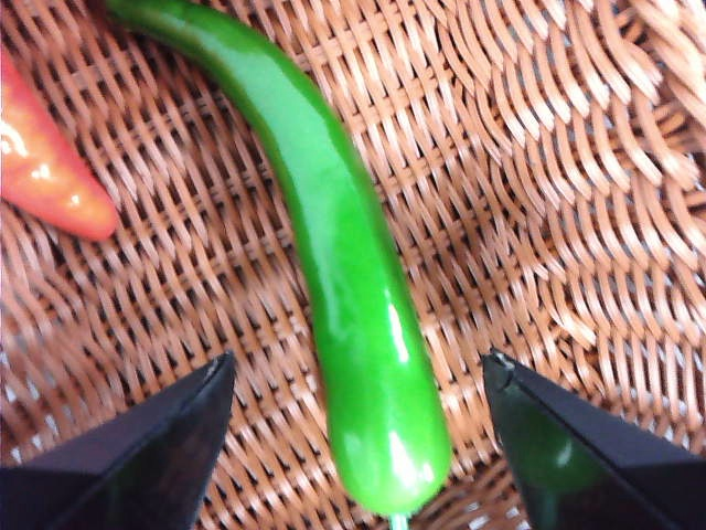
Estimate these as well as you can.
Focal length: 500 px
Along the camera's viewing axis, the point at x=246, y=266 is 15.3 centimetres out.
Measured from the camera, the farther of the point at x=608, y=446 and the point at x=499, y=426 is the point at x=499, y=426.
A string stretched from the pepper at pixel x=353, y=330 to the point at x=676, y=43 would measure 9.4 centimetres.
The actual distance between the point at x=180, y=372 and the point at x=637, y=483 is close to 12.4 centimetres.
